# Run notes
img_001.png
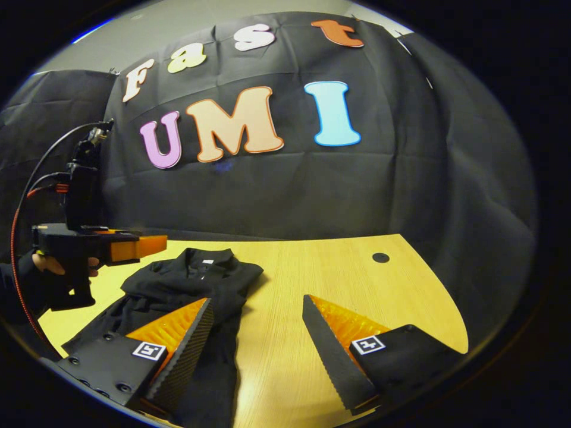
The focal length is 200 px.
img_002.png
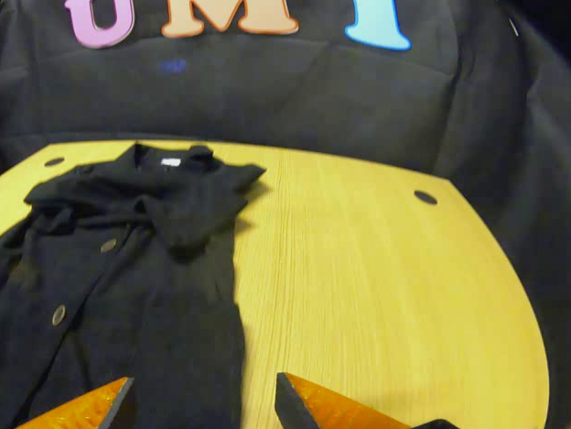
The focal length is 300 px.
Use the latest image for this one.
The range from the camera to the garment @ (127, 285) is 24 centimeters.
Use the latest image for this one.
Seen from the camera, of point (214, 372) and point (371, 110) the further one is point (371, 110).
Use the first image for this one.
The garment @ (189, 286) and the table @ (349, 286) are 38 centimeters apart.
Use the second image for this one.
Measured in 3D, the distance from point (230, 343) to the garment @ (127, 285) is 12 centimeters.
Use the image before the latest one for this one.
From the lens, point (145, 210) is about 88 centimeters away.
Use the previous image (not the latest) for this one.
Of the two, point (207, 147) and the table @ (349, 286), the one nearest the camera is the table @ (349, 286).
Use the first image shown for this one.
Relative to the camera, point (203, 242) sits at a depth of 72 centimeters.
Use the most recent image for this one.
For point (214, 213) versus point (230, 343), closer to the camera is point (230, 343).
